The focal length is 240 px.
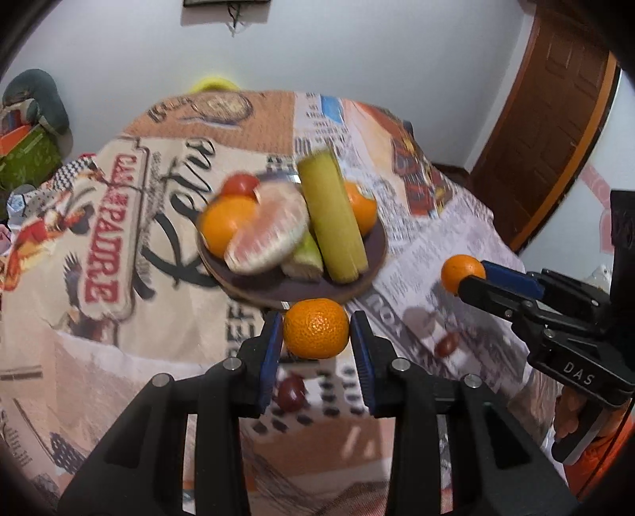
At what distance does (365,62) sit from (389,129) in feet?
3.127

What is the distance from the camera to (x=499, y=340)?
0.681 ft

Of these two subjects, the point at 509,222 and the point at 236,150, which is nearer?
the point at 236,150

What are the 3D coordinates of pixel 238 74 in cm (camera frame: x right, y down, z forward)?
(-39.0, -88.7, 90.6)

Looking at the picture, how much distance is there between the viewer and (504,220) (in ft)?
5.175

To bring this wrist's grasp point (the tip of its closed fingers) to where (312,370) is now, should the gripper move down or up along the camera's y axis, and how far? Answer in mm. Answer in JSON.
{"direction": "down", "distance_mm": 51}

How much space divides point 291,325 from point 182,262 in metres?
0.142

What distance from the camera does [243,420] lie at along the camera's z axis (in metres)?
0.132

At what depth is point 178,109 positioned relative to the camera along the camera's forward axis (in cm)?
34.5

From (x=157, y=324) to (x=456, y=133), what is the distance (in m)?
2.162

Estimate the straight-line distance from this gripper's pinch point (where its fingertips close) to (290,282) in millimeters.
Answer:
82

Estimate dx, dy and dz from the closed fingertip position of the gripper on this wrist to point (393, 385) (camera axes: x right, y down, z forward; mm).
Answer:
(25, 8, -61)

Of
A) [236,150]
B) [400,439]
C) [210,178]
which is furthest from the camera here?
[236,150]

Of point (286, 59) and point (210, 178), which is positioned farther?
point (286, 59)

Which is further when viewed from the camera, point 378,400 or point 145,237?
point 145,237

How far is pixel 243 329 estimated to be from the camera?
0.588 ft

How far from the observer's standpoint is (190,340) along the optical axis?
16.3cm

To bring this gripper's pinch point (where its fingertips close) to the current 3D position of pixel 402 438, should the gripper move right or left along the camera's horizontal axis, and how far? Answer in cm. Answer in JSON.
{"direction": "right", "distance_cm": 2.2}

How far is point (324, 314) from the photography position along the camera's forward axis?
4.49 inches

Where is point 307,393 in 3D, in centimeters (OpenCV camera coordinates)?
(-0.7, 9.9, 15.6)

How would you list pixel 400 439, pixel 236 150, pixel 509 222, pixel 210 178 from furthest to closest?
pixel 509 222 > pixel 236 150 > pixel 210 178 > pixel 400 439

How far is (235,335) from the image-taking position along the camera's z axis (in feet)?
0.576

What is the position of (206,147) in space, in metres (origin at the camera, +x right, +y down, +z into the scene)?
(-0.170, -0.165, 0.318)

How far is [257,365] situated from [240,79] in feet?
4.255

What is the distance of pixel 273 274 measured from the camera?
8.24 inches

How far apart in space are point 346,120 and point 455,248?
35.5 cm

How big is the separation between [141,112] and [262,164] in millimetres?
1114
